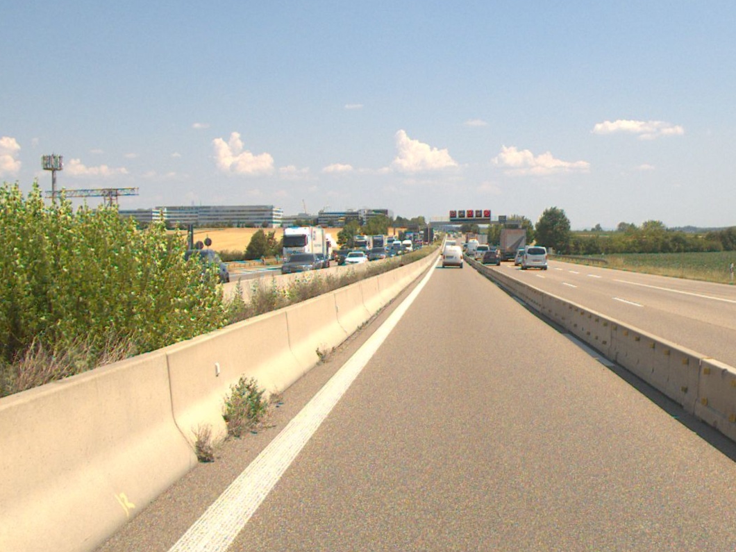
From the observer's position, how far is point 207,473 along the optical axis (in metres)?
8.08

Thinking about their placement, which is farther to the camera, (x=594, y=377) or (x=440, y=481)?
(x=594, y=377)

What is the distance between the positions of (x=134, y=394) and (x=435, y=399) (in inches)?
203

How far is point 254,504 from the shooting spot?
7033 millimetres

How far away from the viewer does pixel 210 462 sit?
8.33 meters

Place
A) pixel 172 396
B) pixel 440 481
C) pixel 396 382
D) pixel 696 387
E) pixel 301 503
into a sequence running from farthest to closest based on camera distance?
pixel 396 382 → pixel 696 387 → pixel 172 396 → pixel 440 481 → pixel 301 503

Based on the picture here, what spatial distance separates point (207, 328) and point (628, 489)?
442cm

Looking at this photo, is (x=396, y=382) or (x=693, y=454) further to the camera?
(x=396, y=382)

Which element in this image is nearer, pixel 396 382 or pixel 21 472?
pixel 21 472

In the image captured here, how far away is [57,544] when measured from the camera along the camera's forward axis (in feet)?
18.0

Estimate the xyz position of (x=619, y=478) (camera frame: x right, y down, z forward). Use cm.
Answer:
(173, 133, 763)

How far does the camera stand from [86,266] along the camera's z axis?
9.29 metres

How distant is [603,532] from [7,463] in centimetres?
314

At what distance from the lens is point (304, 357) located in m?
14.7

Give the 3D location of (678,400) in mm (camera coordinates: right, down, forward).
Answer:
(3255, 1245, 11563)

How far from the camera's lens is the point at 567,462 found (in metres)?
8.26

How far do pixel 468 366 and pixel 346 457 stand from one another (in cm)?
705

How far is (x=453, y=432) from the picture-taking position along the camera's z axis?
9744 millimetres

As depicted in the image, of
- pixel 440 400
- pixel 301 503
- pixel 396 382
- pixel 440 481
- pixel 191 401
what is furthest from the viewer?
pixel 396 382

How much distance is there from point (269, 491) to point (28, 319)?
2.84 meters

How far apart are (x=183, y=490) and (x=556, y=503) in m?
2.39

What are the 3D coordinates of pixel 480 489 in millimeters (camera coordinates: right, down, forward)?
(744, 1340, 7363)

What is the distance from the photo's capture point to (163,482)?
725 centimetres
